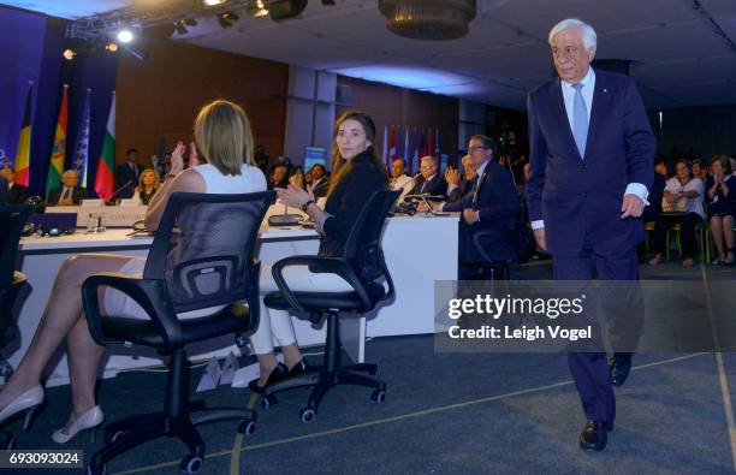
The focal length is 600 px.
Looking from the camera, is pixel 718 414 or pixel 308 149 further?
pixel 308 149

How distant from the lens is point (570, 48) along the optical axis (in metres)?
2.05

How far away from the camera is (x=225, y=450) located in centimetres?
216

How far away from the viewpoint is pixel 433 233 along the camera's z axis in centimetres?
395

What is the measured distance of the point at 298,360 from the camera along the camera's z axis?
2916mm

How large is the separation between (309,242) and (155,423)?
1840 mm

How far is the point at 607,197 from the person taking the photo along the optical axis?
2.11m

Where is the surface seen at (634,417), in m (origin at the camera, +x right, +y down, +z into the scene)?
(1.09, 0.74, 2.44)

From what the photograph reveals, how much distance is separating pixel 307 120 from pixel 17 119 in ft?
16.0

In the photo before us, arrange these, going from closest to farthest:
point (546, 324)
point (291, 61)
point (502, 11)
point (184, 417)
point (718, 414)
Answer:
point (184, 417) → point (718, 414) → point (546, 324) → point (502, 11) → point (291, 61)

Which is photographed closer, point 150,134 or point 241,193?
point 241,193

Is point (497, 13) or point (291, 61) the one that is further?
point (291, 61)

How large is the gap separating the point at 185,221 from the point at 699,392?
2396 millimetres

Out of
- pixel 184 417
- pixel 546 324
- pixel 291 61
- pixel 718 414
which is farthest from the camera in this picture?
pixel 291 61

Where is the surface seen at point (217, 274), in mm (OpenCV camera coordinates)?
(-513, 127, 2029)

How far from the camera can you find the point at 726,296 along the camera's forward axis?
17.7 feet

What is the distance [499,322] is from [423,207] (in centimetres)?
113

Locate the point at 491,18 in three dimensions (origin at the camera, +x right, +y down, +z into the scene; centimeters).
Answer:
(157, -278, 758)

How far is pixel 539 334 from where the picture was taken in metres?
3.99

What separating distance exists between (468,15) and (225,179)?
4.73 m

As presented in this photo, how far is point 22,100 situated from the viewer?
813 cm

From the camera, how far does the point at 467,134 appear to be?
1445cm

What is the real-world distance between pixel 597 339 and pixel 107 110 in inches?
342
